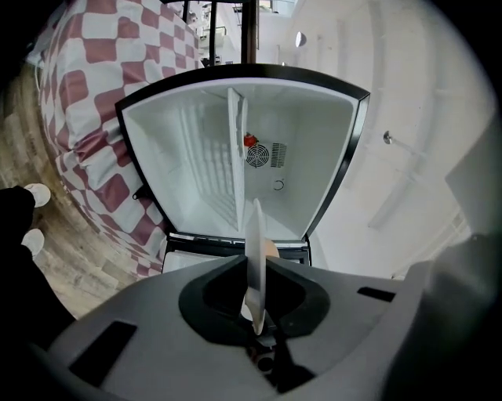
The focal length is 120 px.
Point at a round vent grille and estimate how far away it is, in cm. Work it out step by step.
Position in the image: (256, 154)
Edge pixels: (249, 164), (266, 147)
Apparent span = sqrt((266 - 249)**2 + (164 - 147)**2) = 24 px
Physical span ~ 8.1 cm
Depth = focal length * physical span / apparent span = 120 * 8.1 / 24 = 40.5 cm
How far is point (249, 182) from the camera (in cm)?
45.5
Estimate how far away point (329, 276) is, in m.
0.057
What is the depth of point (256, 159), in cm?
38.2
